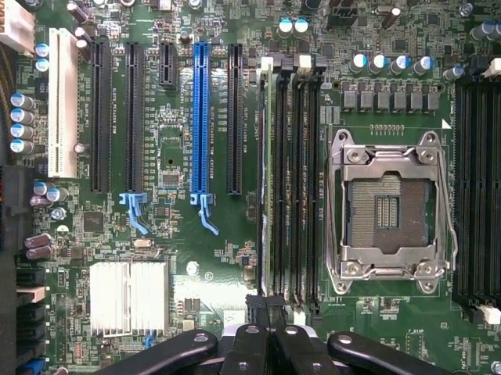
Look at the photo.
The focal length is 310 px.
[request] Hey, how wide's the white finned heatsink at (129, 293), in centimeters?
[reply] ~4.5 cm.
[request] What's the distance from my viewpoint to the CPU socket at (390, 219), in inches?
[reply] ~7.5 in.
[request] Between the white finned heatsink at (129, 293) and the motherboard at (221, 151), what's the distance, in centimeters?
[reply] ~10.1 cm.
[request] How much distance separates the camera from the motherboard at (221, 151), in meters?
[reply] ~0.191 m.
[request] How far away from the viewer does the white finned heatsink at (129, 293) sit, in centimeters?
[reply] ~18.2 cm.
